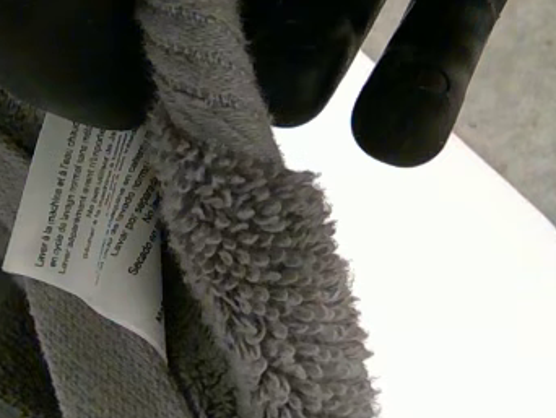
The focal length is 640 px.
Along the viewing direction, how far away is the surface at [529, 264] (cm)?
61.1 cm

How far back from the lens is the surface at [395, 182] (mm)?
559 mm

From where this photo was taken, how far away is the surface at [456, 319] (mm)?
487 mm

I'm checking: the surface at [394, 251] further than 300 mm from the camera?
yep

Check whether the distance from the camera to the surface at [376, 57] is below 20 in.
nope

